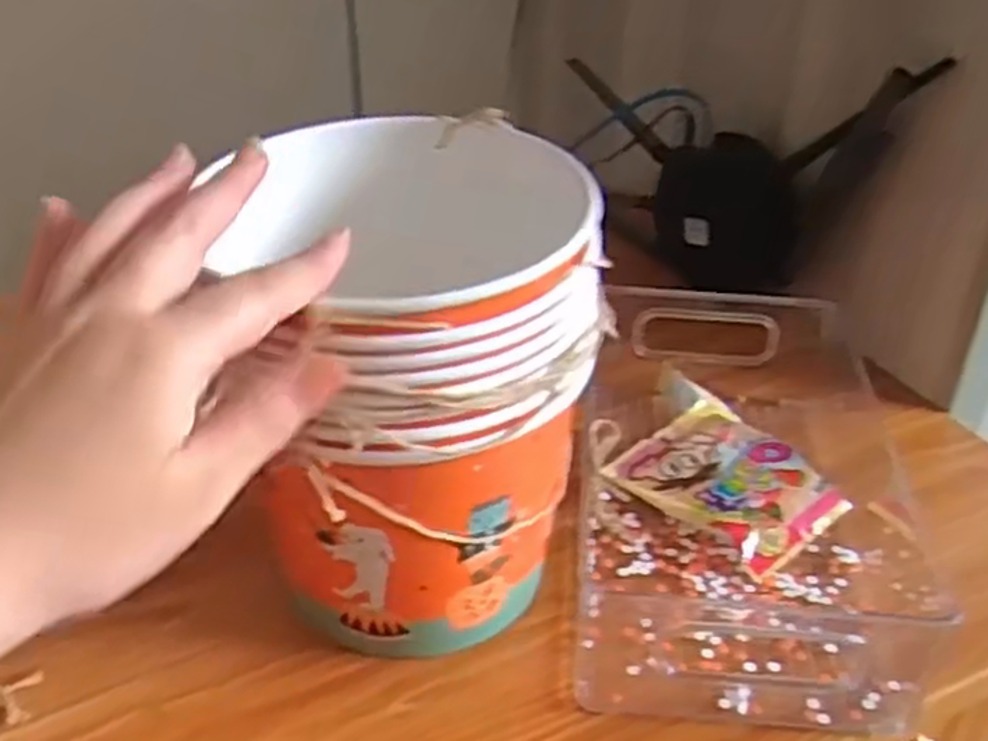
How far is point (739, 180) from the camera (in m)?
0.70
